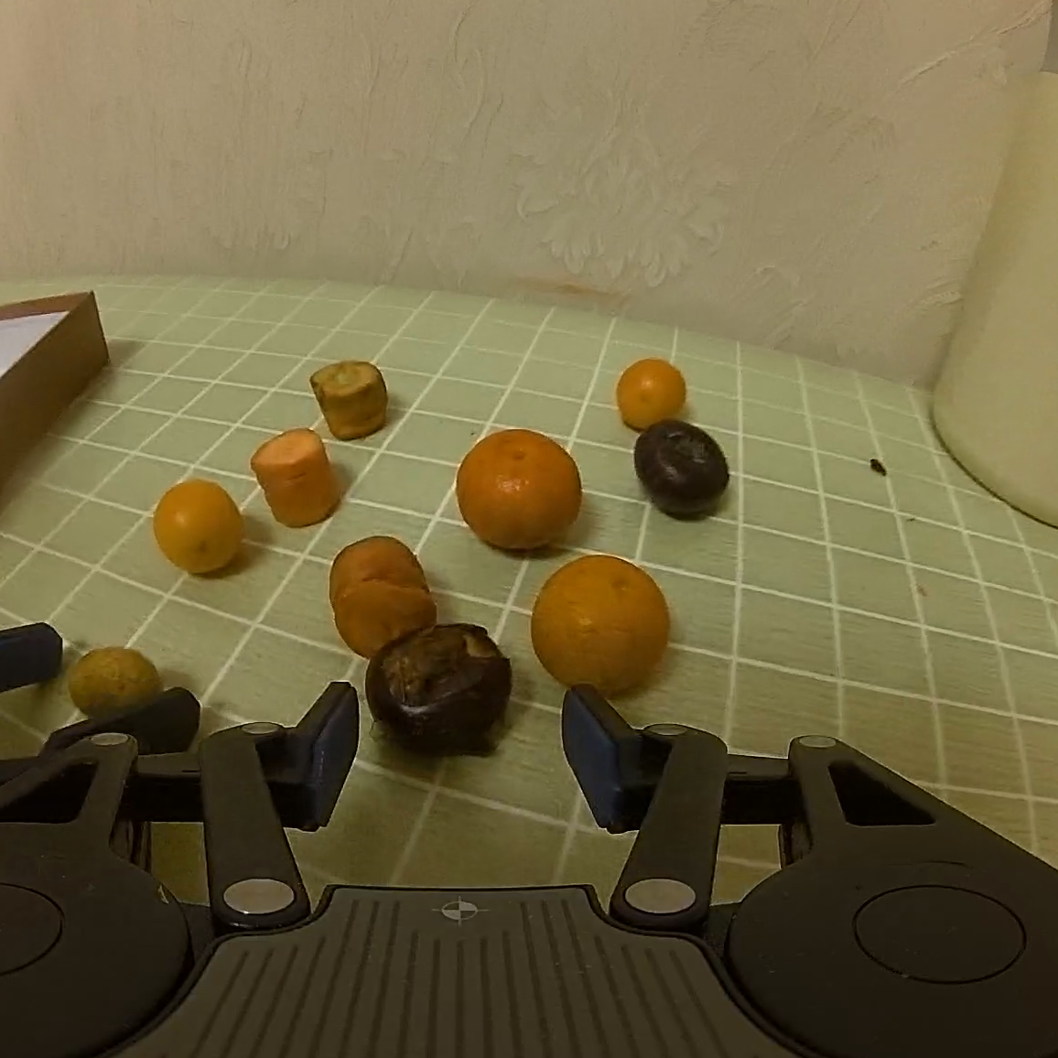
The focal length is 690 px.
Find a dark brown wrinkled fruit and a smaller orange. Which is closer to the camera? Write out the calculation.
Dark brown wrinkled fruit: pixel (437, 685), depth: about 17.9 cm
Smaller orange: pixel (651, 387), depth: about 29.3 cm
Compare the depths: 17.9 < 29.3
Answer: dark brown wrinkled fruit
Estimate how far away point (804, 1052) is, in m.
0.036
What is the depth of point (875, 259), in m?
0.343
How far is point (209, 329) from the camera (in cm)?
40.1
